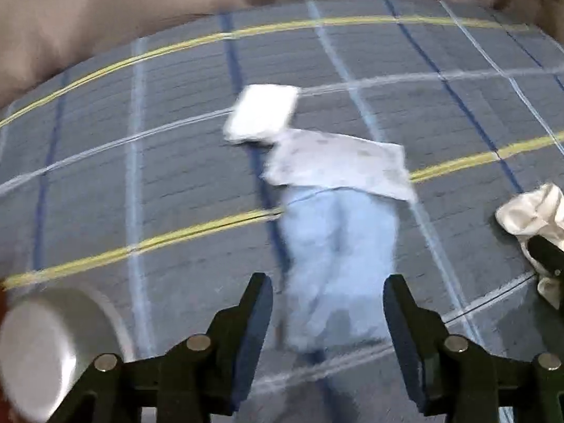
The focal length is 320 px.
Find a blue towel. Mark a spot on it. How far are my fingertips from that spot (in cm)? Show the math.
Where the fingertips would meet: pixel (326, 278), depth ≈ 13.1 cm
Blue towel: pixel (339, 234), depth ≈ 21.5 cm
Forward = object depth − fingertip depth = 21.5 − 13.1 = 8.4 cm
Right of the fingertips ≈ 0.9 cm
Down from the fingertips ≈ -0.8 cm
Straight-line distance = √(forward² + right² + down²) = √(8.4² + 0.9² + (-0.8)²) = 8.5 cm
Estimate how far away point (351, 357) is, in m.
0.176
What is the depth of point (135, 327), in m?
0.172
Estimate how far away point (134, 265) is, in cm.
19.4
